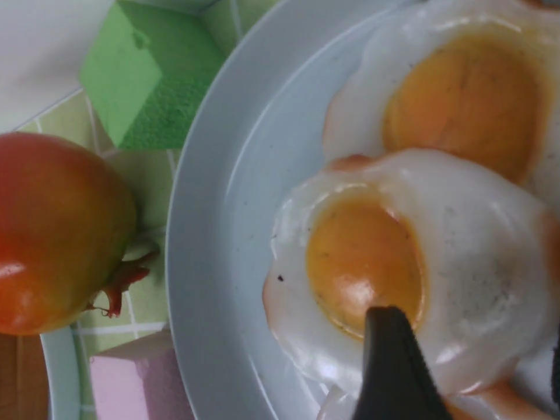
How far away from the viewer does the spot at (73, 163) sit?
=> about 19.5 centimetres
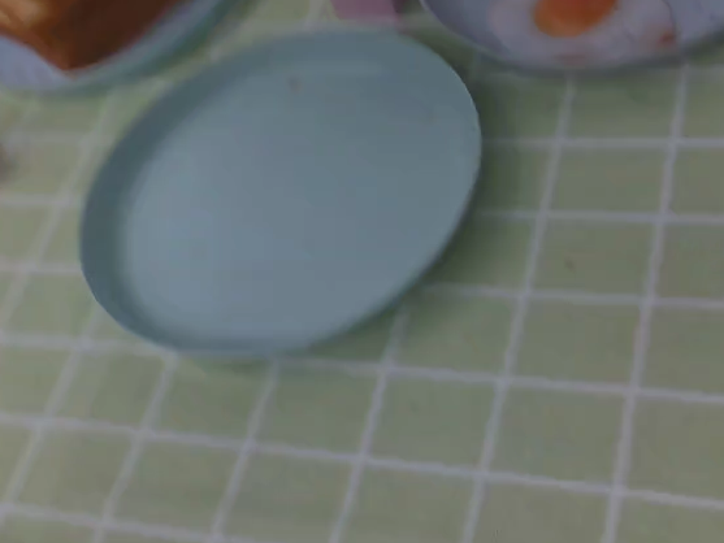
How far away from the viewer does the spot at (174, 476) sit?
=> about 47.1 centimetres
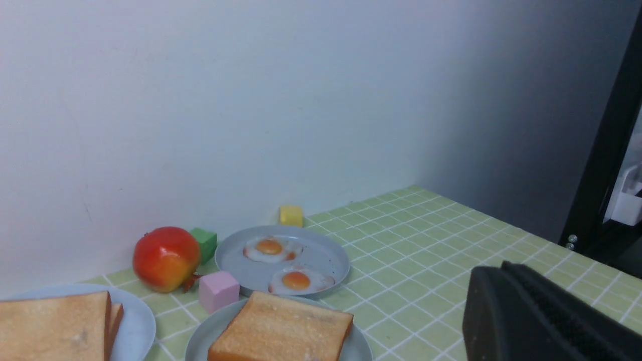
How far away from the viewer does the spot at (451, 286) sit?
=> about 64.2 centimetres
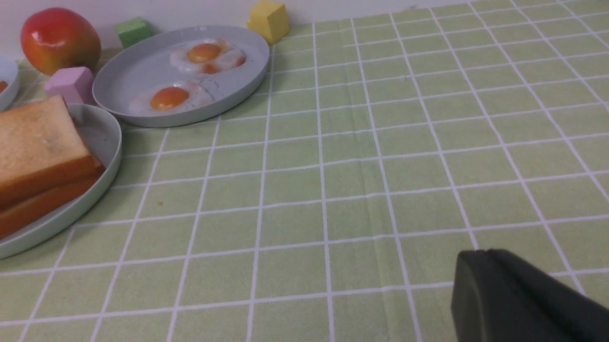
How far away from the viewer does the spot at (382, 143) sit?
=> about 35.6 centimetres
